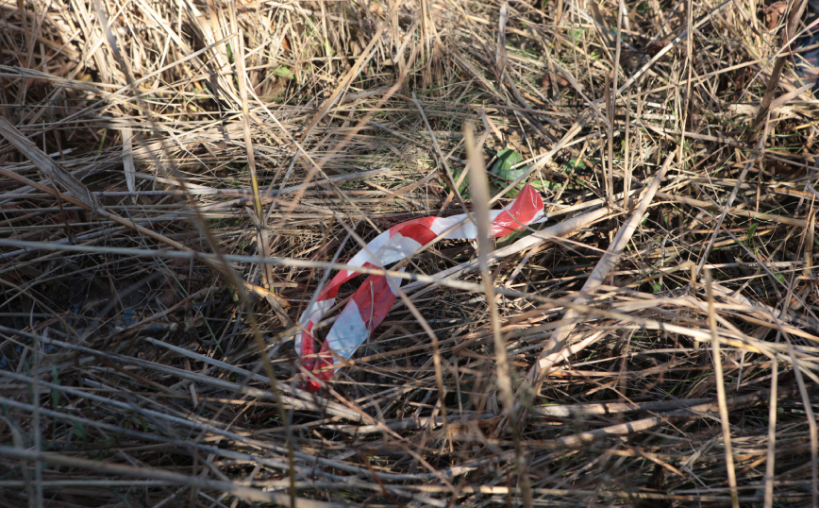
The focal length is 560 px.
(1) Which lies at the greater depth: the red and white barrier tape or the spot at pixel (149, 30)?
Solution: the spot at pixel (149, 30)
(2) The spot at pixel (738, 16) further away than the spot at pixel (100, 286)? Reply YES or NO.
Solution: YES
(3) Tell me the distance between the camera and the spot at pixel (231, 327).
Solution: about 994 mm
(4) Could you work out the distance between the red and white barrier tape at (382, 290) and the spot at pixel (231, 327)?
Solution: about 274 mm
